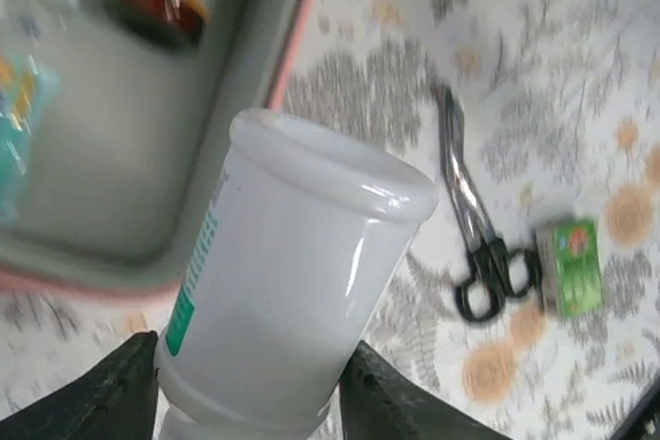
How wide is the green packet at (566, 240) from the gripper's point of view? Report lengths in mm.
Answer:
It's about 37 millimetres across.
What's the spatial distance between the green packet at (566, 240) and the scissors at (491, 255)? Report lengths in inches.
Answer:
Just about 1.9 inches.
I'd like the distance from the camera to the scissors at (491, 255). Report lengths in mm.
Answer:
352 millimetres or so.
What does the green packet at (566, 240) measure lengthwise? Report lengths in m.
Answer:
0.059 metres, roughly.
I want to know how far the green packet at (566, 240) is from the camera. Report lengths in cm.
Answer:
Approximately 35.3 centimetres.
